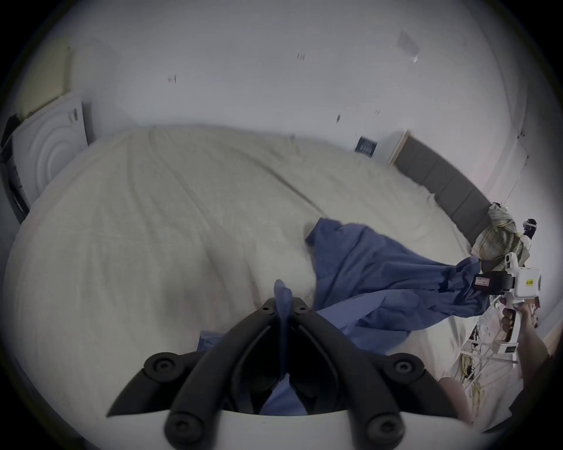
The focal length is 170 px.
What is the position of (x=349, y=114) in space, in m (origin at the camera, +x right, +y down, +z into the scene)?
(0.432, -0.704, 0.856)

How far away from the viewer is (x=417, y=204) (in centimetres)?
65.8

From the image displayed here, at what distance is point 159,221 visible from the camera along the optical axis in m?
0.253

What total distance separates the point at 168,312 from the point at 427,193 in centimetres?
123.4

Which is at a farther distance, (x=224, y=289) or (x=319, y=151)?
(x=319, y=151)

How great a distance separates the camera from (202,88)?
1.994 feet

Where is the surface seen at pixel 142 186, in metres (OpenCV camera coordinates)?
(-0.325, -0.092, 0.295)

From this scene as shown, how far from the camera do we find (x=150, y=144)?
432 millimetres

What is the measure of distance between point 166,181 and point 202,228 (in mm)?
177

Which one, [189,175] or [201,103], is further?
[201,103]

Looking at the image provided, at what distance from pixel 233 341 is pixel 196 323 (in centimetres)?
16.3

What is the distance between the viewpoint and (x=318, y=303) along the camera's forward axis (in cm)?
23.3

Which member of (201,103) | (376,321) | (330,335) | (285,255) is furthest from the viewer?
(201,103)

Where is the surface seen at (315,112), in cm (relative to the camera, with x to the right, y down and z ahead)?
(20.0, -66.5, 82.7)

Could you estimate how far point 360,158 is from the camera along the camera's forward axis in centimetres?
88.7

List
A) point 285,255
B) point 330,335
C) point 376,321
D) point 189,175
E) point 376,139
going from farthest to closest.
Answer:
1. point 376,139
2. point 189,175
3. point 285,255
4. point 376,321
5. point 330,335

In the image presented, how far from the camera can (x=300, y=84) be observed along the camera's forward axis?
0.692 m

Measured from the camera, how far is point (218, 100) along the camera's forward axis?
678 millimetres

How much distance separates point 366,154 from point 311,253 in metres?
1.147

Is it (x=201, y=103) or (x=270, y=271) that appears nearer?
(x=270, y=271)

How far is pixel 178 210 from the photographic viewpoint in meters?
0.282

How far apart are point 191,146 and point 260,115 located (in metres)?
0.507

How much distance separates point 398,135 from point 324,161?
0.948 m
